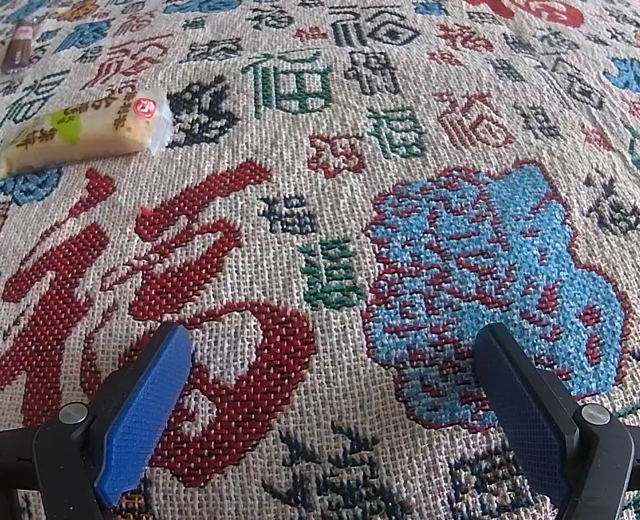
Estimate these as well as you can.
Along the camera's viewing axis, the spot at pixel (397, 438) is 103 millimetres out.
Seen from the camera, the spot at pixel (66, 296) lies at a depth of 129 millimetres.
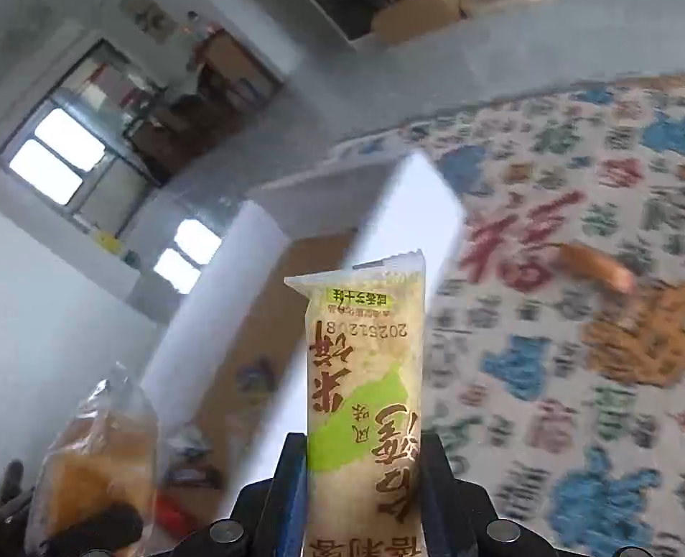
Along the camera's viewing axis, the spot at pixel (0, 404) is 1540 millimetres out.
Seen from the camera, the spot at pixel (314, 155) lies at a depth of 2380 millimetres.
